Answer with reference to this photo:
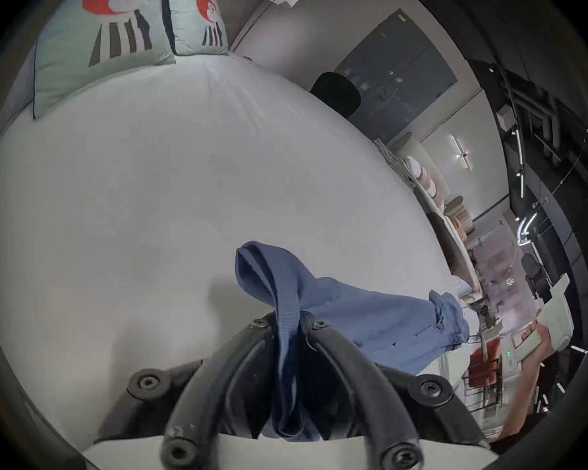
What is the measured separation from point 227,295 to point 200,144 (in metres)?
0.192

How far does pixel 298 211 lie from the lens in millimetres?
244

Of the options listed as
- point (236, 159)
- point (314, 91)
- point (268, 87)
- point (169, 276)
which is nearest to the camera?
point (169, 276)

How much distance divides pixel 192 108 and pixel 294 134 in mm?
228

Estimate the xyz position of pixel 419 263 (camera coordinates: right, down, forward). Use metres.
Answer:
(0.360, 0.081, 0.446)

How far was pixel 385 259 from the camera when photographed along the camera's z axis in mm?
322

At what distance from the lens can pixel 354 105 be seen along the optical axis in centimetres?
146.3

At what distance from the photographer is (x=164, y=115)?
191 mm

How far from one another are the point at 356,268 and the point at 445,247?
6.099 ft

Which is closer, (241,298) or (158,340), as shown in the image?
(158,340)

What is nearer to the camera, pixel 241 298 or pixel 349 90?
pixel 241 298

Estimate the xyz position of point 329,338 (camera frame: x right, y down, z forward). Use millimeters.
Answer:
(16, 47, 73)

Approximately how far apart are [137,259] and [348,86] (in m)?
2.050

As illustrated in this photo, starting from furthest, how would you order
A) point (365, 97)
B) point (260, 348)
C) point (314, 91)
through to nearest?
point (365, 97) > point (314, 91) > point (260, 348)

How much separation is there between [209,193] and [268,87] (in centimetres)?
60.4

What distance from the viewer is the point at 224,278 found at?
0.147 meters

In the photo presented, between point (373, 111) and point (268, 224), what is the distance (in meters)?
2.988

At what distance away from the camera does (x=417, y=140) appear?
7.655 ft

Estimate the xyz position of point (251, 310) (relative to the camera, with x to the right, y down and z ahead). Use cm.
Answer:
(-3.6, 6.4, 14.5)

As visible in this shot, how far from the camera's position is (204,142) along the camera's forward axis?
0.691 feet

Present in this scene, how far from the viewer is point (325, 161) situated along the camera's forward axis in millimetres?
392

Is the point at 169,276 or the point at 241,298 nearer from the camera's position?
the point at 169,276

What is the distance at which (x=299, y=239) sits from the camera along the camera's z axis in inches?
8.62
